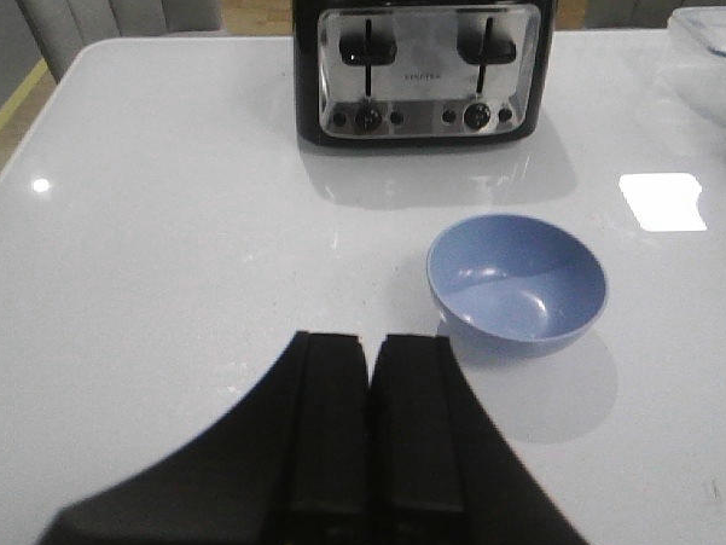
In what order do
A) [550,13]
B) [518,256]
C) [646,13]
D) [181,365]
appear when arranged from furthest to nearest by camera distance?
1. [646,13]
2. [550,13]
3. [518,256]
4. [181,365]

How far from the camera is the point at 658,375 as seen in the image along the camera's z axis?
0.448m

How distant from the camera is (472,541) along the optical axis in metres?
0.069

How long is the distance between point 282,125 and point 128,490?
0.653m

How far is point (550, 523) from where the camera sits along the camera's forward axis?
0.072 meters

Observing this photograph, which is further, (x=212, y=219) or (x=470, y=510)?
(x=212, y=219)

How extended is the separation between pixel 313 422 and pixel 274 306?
41.2 cm

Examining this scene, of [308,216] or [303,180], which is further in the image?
[303,180]

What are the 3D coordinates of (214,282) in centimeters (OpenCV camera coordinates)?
(-12.8, 0.8, 51.6)

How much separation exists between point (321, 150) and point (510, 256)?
0.257 m

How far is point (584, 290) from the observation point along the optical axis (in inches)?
18.00

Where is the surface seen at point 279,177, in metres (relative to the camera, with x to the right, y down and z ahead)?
(-0.087, -0.100, 0.618)

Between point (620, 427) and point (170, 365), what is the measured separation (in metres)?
0.329

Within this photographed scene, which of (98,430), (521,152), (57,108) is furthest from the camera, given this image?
(57,108)

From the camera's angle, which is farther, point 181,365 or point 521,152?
point 521,152

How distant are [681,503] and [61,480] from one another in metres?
0.397

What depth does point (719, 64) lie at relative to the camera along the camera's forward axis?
66.1 centimetres

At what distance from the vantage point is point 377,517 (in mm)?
77

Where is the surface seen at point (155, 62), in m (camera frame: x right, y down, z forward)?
(-0.280, -0.284, 0.795)

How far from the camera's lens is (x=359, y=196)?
0.596 meters

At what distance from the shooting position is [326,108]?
60.6 cm

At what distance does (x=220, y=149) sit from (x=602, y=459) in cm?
48.3

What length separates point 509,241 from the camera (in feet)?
1.647
